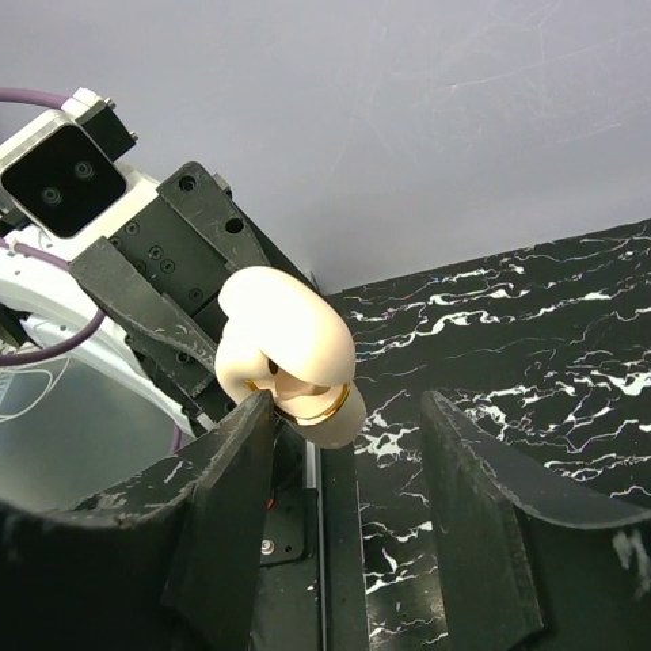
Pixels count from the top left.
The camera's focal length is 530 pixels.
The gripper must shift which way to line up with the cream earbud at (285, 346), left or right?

Left

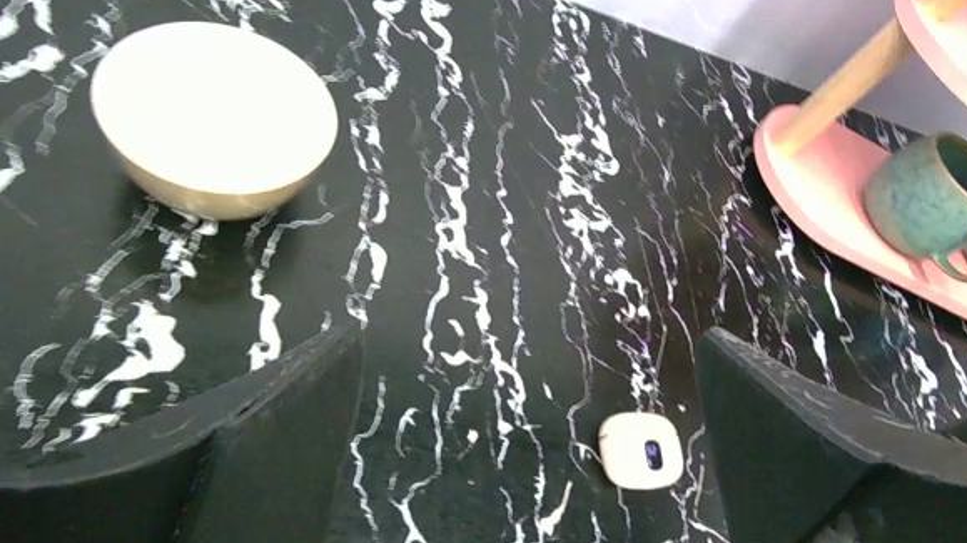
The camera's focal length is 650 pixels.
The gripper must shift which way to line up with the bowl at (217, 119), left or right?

Left

